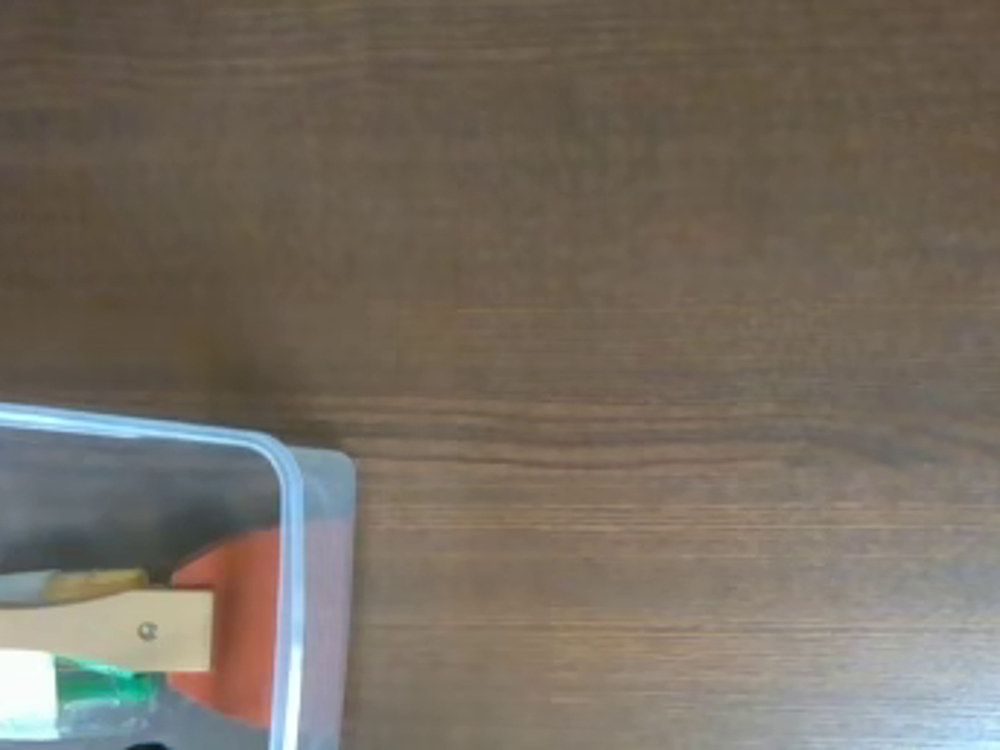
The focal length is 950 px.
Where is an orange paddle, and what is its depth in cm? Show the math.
Pixel: (240, 564)
Edges: (218, 711), (228, 542)
Span in the image = √((228 - 218)² + (711 - 542)²) = 169 px
True span ≈ 7.1 cm
Depth = focal length · true span / span in the image = 950 · 7.1 / 169 = 39.9 cm
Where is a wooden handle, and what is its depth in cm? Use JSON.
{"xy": [135, 628], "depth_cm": 38.6}
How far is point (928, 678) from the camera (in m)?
0.418
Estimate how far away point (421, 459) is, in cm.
41.9
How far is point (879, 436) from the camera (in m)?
0.414
